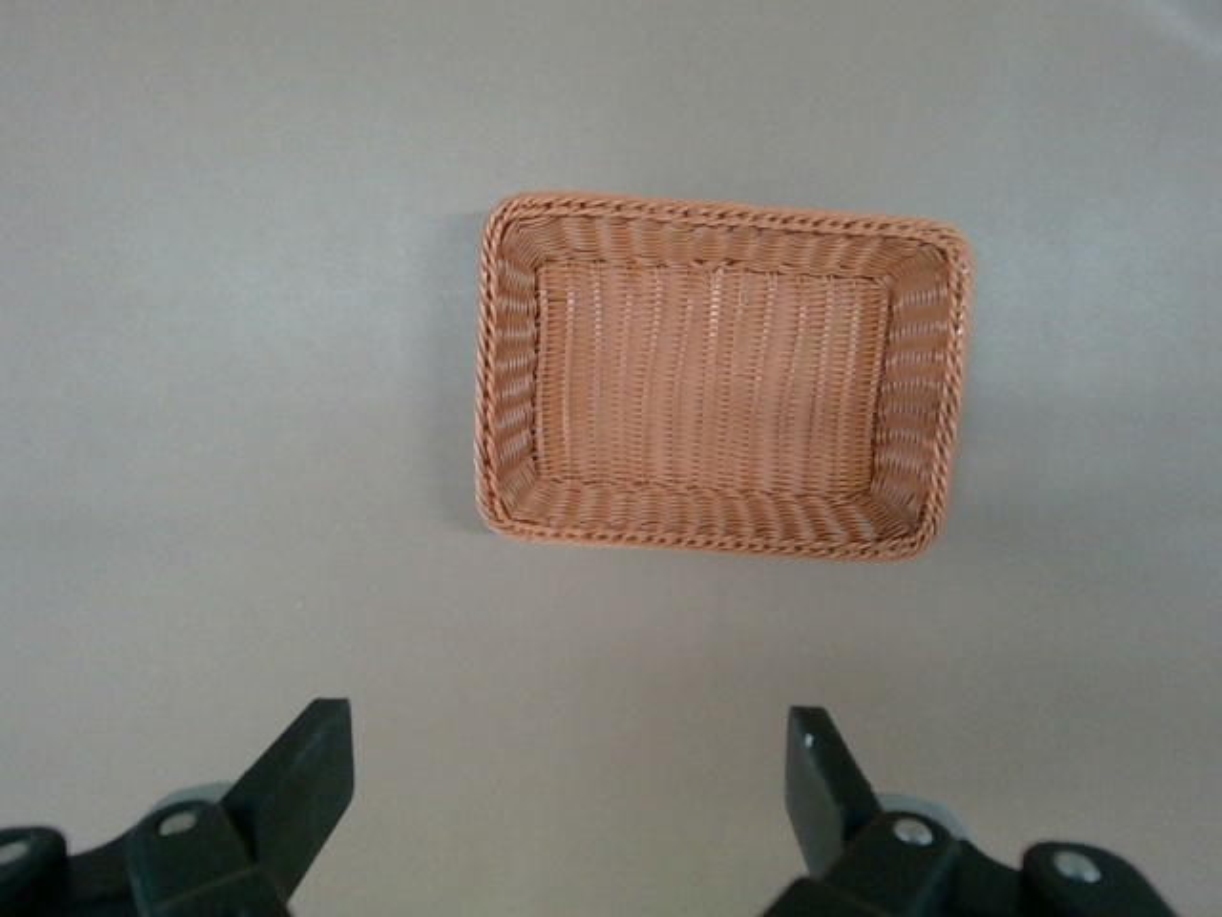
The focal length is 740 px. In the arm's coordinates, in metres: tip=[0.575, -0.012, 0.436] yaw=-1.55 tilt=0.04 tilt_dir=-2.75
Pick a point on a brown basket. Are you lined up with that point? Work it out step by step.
Brown basket: pixel (722, 377)
Going straight down, the gripper lands at: (596, 475)
Error right in the picture ≈ 0.101 m
Error up in the picture ≈ 0.077 m
Picture right, in the arm's axes = (cos(yaw), sin(yaw)) = (cos(-1.55), sin(-1.55)) = (0.021, -1.000)
Picture up, in the arm's axes = (-sin(yaw), cos(yaw)) = (1.000, 0.021)
Move = error right × picture right + error up × picture up = 0.101 × (0.021, -1.000) + 0.077 × (1.000, 0.021) = (0.079, -0.099) m
Goal = tip + move = (0.575, -0.012) + (0.079, -0.099) = (0.654, -0.111) m
Distance to move = √(0.079² + (-0.099)²) = 0.127 m
Lined up (within 0.02 m)? 0.127 ≥ 0.02, so no
